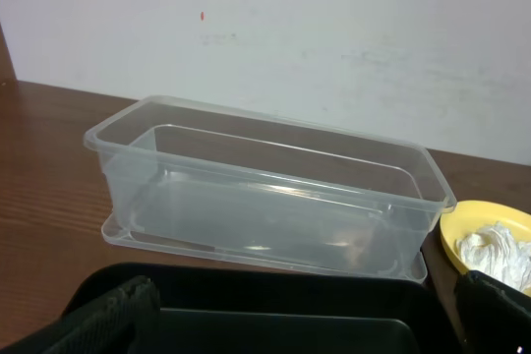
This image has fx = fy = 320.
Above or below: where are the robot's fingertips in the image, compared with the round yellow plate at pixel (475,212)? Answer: below
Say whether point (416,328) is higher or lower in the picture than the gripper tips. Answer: lower
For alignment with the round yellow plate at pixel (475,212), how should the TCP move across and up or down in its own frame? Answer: right 9.1 in and down 6.2 in
